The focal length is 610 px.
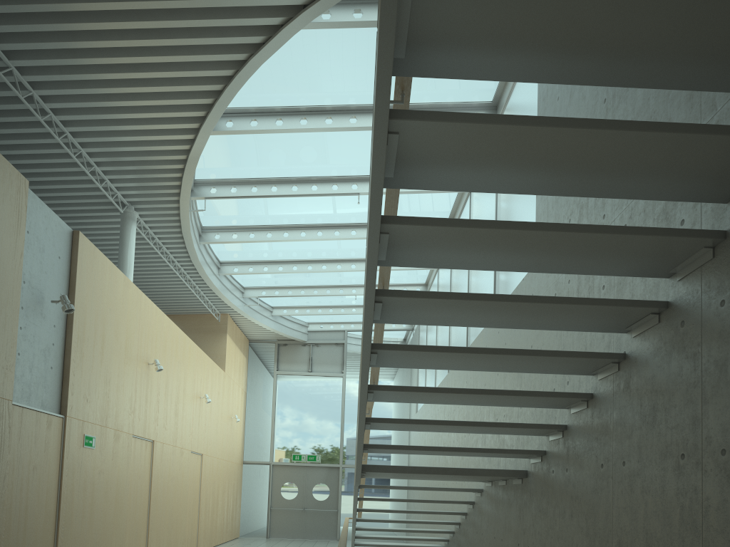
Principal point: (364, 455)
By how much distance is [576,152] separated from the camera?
90.6 inches

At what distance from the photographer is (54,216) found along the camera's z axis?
6.27 meters

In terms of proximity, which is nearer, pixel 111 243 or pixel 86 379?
pixel 86 379

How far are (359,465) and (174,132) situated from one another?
4.64 m

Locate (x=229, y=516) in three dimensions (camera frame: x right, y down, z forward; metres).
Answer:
(-3.48, 1.59, 15.51)

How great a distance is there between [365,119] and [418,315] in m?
5.18

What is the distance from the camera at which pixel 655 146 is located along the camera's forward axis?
224cm

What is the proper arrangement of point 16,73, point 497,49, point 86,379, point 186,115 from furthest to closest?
point 86,379 > point 186,115 > point 16,73 > point 497,49

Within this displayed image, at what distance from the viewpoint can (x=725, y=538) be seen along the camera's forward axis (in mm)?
2572

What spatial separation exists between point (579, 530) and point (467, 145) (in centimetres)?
280

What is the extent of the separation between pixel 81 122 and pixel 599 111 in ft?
18.0

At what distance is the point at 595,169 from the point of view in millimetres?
2416

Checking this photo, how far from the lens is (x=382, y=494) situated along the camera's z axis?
17.3 meters

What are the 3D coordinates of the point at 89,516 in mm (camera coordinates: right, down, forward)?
(-3279, 740, 7208)

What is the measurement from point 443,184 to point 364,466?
3.19 m

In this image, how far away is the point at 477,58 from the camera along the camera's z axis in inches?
80.5

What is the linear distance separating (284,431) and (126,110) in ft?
37.1

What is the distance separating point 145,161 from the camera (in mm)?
7506

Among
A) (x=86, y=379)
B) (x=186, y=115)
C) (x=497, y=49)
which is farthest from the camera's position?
(x=86, y=379)

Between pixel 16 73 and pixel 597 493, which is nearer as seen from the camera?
pixel 597 493

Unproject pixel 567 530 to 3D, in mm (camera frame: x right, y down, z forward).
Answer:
(1484, 561, 4448)

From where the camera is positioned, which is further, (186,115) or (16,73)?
(186,115)

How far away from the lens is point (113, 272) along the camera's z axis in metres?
7.66
